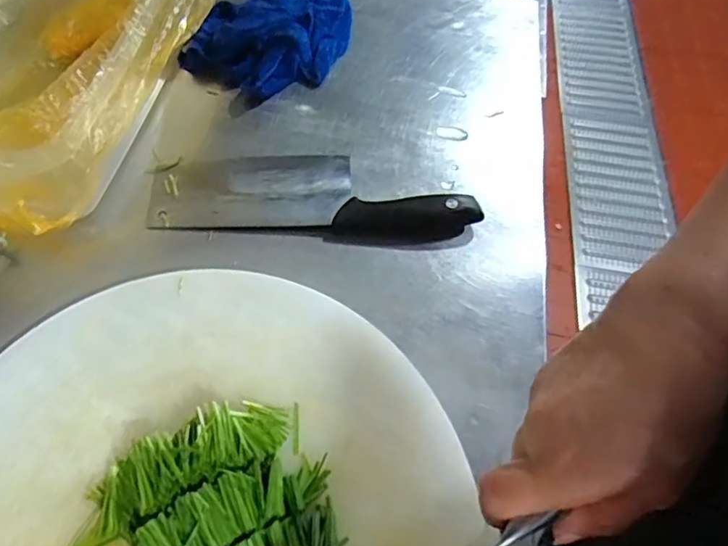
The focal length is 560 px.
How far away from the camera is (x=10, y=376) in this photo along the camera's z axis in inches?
15.87

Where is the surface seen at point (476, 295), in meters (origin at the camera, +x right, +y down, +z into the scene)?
(0.093, 0.016, 0.483)

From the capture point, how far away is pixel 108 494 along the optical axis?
1.193ft

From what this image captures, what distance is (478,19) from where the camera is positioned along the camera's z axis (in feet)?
2.14

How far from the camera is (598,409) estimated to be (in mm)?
251

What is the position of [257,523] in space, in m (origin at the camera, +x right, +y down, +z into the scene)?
(-0.063, 0.143, 0.349)

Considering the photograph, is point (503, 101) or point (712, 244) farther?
point (503, 101)

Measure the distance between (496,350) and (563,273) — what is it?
126.9 cm

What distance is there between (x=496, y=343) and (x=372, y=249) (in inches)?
4.93

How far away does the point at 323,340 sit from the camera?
1.422 ft

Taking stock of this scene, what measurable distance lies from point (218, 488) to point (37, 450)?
0.13 metres

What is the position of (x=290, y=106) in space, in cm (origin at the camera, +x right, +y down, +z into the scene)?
(-7.6, -17.1, 55.8)

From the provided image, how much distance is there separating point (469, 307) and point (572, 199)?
140.9 cm

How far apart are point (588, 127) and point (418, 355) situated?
5.773 feet

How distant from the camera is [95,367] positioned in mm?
406

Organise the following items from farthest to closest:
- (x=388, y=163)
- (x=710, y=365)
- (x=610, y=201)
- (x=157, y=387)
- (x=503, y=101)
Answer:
(x=610, y=201) → (x=503, y=101) → (x=388, y=163) → (x=157, y=387) → (x=710, y=365)

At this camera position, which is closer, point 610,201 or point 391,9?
point 391,9

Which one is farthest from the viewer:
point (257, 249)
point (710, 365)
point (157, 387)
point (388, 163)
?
point (388, 163)

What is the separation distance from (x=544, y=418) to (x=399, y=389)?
0.17 meters

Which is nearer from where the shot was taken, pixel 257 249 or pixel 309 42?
pixel 257 249

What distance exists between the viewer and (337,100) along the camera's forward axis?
0.58 m

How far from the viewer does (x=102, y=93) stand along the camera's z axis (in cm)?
40.9

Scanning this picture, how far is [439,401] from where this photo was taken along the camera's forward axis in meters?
0.43
